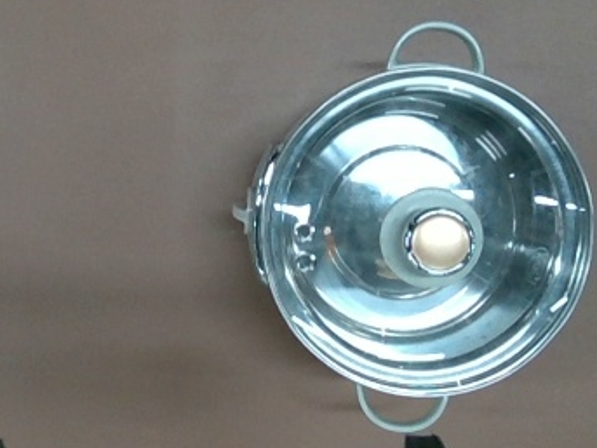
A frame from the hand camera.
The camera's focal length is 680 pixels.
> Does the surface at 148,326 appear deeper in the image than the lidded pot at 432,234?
Yep.
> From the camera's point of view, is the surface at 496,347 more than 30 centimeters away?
Yep.
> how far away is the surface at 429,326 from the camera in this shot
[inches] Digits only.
22.2
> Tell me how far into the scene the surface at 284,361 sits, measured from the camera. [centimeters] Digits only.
63.9
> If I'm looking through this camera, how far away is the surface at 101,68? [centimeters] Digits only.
61.3
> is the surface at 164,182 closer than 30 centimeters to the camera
Nope.
